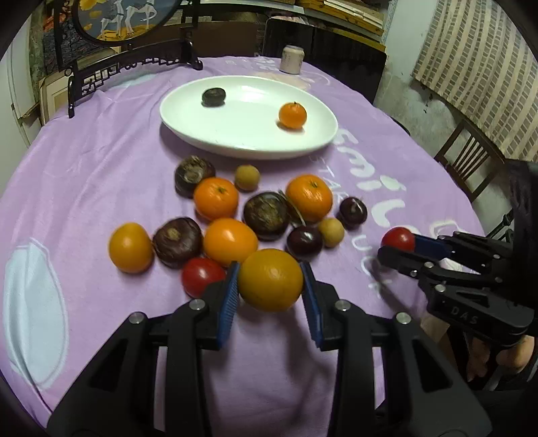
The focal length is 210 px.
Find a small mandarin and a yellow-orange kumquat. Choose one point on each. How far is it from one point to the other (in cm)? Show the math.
Small mandarin: pixel (293, 115), depth ~ 25.6 cm
Yellow-orange kumquat: pixel (271, 280), depth ~ 9.7 cm
Offset in the image plane ~ 16.8 cm
Depth offset = 25.6 - 9.7 = 15.9 cm
Total distance = sqrt(offset in the image plane**2 + depth offset**2) = sqrt(16.8**2 + 15.9**2) = 23.1 cm
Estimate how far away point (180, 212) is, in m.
0.175
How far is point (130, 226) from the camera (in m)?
0.128
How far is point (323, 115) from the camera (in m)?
0.295
